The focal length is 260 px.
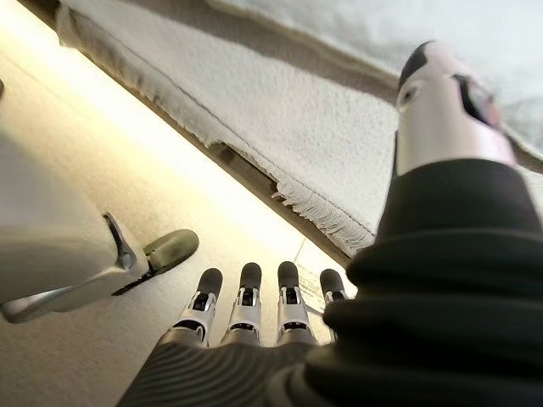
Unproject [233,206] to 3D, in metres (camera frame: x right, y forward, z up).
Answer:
(-0.083, 0.584, 0.000)

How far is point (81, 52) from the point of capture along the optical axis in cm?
38.5

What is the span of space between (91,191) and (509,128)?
2.204 ft

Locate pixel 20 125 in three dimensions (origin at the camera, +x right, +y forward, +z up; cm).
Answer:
(-46.4, 48.4, 15.1)

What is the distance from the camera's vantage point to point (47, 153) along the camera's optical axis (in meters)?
0.494

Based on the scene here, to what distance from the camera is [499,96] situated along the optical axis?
30.1 cm

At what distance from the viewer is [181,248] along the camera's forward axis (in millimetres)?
537

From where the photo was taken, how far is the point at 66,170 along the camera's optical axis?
0.502m

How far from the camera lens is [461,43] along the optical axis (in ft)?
0.906

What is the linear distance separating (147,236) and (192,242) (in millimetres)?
91

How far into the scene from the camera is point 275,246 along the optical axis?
0.611m

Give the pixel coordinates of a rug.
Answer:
(280, 127)

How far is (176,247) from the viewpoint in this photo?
1.752 feet
